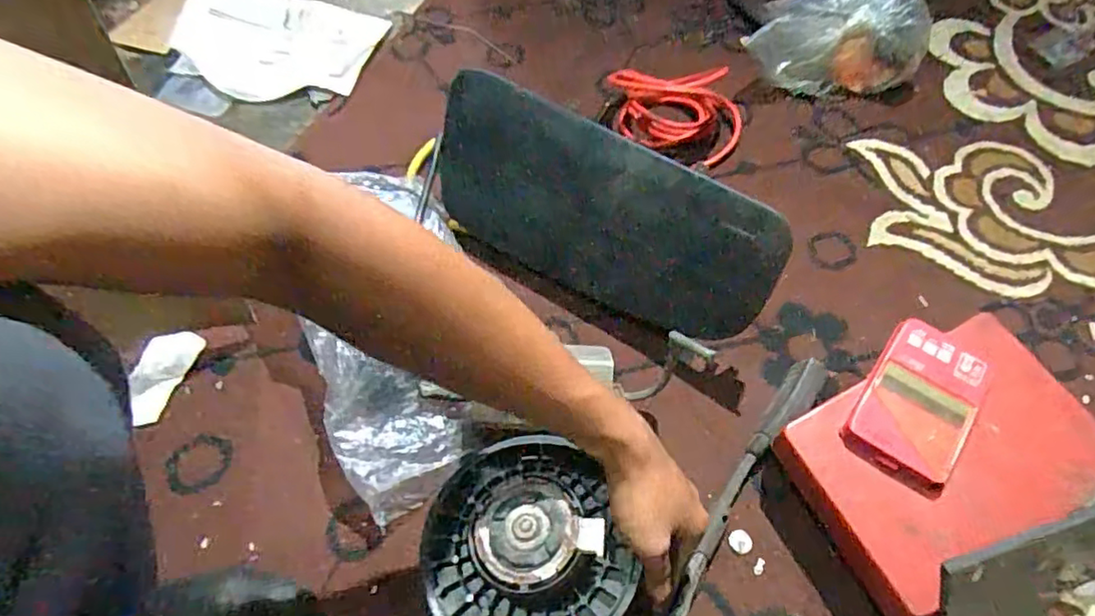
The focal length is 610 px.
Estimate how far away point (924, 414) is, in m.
0.503
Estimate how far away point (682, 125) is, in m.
0.720
